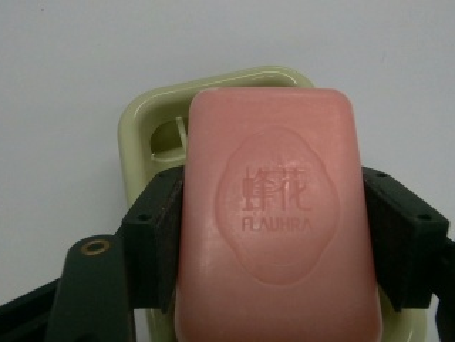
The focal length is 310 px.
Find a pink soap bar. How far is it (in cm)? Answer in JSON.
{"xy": [276, 281], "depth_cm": 7.0}
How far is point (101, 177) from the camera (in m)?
0.149
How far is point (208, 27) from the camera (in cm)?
19.3
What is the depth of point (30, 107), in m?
0.165
